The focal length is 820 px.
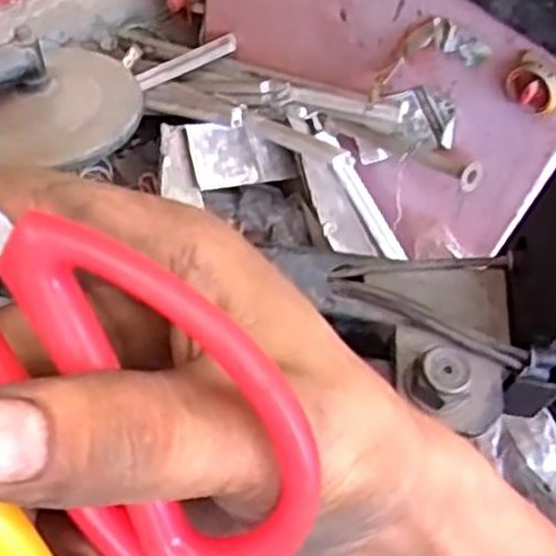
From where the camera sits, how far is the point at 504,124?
1216mm

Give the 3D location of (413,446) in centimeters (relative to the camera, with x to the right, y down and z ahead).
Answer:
(3.2, 4.0, 20.0)

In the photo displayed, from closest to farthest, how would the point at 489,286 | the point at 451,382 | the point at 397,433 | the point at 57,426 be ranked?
the point at 57,426, the point at 397,433, the point at 451,382, the point at 489,286

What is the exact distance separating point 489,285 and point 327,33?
925mm

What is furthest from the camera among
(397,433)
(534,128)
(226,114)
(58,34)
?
(58,34)

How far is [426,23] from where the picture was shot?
3.986 feet

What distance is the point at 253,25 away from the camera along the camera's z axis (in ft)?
4.98

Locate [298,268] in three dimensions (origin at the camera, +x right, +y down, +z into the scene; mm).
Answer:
(13, -6, 544)

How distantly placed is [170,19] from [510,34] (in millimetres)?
984

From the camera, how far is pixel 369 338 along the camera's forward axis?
1.805ft

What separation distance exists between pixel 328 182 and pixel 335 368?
1271 millimetres

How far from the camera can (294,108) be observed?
58.42 inches

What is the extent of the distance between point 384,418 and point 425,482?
0.089ft

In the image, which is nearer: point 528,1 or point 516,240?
point 516,240

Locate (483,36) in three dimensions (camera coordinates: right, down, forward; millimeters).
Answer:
(282, -333, 1140)

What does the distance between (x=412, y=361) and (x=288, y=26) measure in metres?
1.06

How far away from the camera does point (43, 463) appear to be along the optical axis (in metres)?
0.14

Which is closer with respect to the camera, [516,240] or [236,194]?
[516,240]

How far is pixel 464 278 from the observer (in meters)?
0.56

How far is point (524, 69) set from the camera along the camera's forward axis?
1.11 meters

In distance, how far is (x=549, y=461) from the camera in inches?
53.09

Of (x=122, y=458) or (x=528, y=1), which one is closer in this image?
(x=122, y=458)

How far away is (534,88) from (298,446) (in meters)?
1.07
